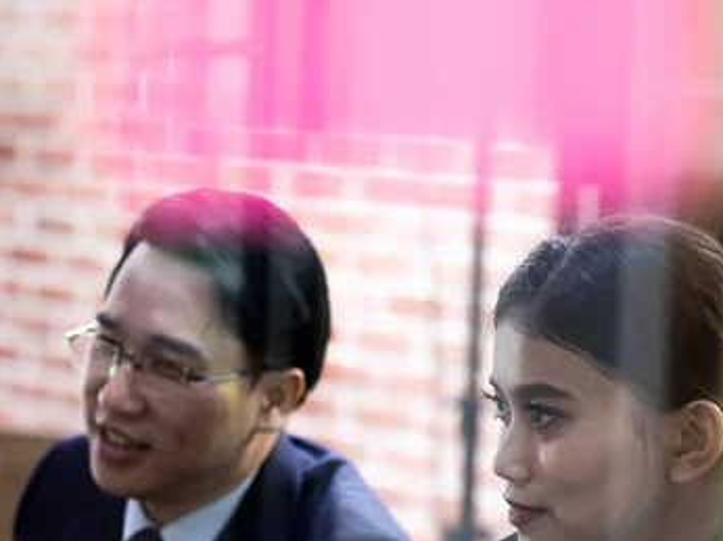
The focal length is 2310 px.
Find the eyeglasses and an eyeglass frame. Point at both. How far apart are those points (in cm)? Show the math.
Eyeglasses: at (113, 356), depth ≈ 168.5 cm
Eyeglass frame: at (141, 362), depth ≈ 167.5 cm
Gap in the image plane ≈ 2.1 cm
Depth gap = 168.5 - 167.5 = 1.0 cm
Total distance = √(gap in the image plane² + depth gap²) = √(2.1² + 1.0²) = 2.3 cm
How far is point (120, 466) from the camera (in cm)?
169.1
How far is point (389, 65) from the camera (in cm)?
190.6
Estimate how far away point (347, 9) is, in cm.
190.1
